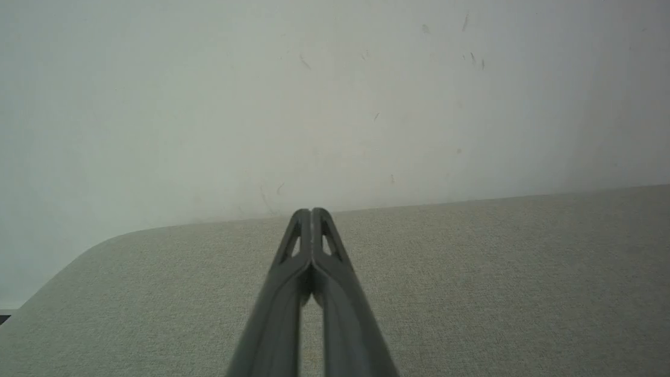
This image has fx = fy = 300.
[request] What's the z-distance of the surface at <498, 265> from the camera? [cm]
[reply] 30.8cm
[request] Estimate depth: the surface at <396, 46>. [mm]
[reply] 467mm
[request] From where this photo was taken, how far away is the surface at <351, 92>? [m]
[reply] 0.498m
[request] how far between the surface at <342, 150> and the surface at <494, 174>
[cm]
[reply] 30.4cm
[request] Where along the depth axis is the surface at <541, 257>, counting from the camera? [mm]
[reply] 311mm
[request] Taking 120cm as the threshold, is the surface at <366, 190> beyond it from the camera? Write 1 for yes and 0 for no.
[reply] 0
